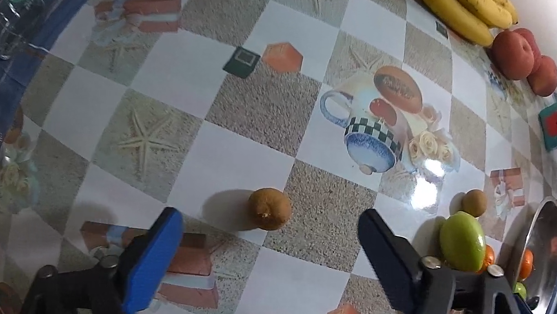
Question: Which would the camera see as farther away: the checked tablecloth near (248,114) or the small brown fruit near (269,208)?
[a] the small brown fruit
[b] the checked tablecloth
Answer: b

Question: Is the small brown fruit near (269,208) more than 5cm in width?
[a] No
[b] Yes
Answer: a

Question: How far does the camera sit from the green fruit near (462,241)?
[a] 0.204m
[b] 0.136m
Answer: b

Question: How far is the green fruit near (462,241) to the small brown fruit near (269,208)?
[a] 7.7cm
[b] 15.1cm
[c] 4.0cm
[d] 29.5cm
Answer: b

